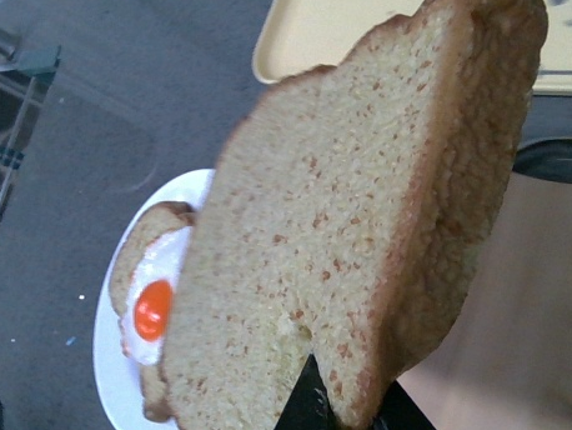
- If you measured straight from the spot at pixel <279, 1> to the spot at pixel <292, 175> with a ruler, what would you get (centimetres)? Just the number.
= 32.0
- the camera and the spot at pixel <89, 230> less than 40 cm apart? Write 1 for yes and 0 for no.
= 0
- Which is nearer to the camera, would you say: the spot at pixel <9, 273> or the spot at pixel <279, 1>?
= spot at pixel <279, 1>
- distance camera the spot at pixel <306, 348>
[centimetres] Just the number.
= 10.5
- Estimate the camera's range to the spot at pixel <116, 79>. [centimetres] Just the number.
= 64.0
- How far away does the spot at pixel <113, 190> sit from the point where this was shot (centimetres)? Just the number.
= 54.9
